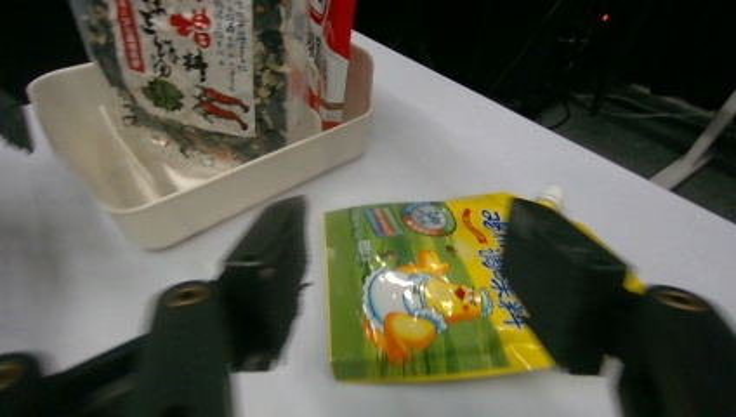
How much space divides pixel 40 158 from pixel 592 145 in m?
1.672

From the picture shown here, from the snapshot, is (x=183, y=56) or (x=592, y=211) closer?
(x=183, y=56)

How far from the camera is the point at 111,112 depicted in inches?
12.16

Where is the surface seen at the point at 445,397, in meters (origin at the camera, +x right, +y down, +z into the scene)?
(0.044, 0.104, 0.208)

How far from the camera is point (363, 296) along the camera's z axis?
230mm

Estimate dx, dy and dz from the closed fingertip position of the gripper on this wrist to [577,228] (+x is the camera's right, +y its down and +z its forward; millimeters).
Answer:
(37, -4, -31)

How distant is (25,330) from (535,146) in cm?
43.8

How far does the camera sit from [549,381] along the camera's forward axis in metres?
0.216

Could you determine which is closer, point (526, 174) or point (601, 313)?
point (601, 313)

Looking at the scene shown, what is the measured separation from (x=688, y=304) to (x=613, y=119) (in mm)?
1911

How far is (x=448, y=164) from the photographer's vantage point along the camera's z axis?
36.1 cm

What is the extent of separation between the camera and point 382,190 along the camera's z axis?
0.333 m

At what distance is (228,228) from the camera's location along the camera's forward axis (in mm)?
296

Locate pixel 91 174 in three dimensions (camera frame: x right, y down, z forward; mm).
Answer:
(-220, -28, 299)

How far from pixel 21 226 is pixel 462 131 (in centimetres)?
40.2

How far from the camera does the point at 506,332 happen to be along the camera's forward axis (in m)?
0.218

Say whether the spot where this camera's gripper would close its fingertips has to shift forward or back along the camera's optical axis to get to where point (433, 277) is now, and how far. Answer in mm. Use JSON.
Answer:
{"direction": "forward", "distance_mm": 125}

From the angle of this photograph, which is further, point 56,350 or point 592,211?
point 592,211

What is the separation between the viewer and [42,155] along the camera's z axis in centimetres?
35.7

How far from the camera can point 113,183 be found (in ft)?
1.025

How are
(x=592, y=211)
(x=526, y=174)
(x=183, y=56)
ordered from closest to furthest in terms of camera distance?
(x=183, y=56), (x=592, y=211), (x=526, y=174)

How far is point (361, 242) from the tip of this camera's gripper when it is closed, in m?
0.150

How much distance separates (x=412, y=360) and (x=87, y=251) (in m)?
0.249

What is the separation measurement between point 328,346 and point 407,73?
0.390m

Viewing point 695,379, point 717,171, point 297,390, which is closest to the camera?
point 695,379

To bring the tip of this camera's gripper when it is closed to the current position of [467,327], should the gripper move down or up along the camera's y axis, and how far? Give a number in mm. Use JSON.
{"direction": "down", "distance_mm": 60}

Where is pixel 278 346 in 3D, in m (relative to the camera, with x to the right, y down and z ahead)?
(-0.018, 0.028, 0.075)
